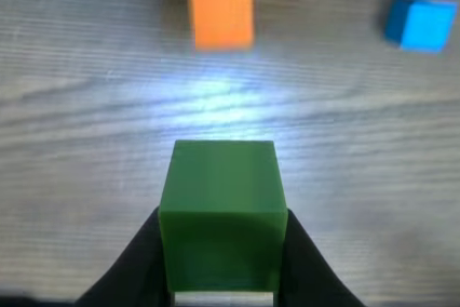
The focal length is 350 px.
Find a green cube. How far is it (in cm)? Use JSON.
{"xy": [224, 210], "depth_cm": 7.4}
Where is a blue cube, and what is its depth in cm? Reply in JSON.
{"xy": [420, 17], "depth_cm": 20.3}
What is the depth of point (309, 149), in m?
0.261
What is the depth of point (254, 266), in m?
0.079
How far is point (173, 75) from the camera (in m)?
0.240
